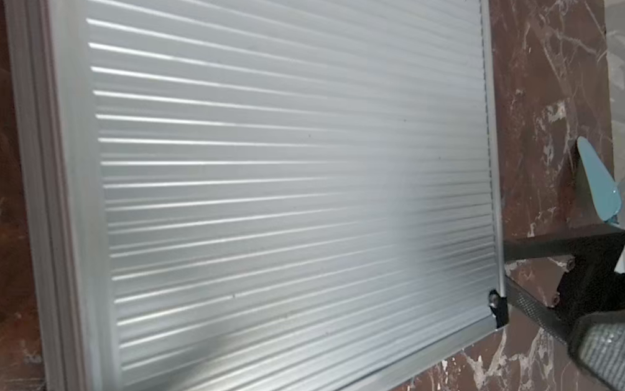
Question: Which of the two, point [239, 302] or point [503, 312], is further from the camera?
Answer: Point [503, 312], by depth.

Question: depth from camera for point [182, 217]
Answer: 10.7 centimetres or so.

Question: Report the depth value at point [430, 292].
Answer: Estimated at 17.8 centimetres.

